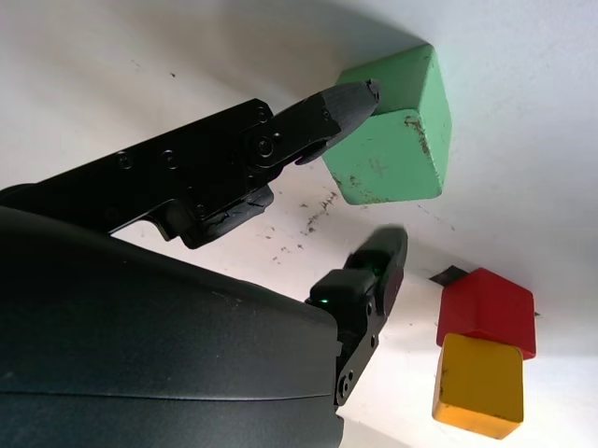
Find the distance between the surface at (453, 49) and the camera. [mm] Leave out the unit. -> 157
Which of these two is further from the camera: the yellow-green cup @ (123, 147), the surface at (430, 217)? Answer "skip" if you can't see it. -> skip
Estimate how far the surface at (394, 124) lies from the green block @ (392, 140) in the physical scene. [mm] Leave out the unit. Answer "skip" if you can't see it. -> 7
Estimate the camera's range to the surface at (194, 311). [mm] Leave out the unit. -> 63
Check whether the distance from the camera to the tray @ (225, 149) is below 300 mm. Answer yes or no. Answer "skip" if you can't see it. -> skip
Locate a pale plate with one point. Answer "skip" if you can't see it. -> skip
